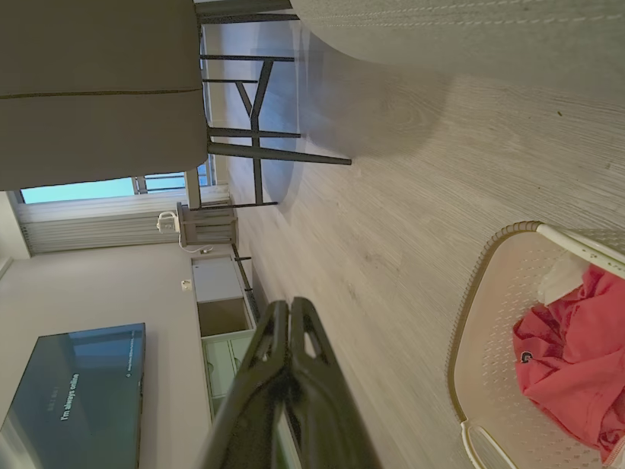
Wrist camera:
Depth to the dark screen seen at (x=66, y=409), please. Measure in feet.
6.1

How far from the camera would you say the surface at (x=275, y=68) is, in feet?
5.6

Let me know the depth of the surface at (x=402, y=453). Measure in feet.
3.2

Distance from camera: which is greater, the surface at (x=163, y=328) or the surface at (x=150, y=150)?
surface at (x=163, y=328)

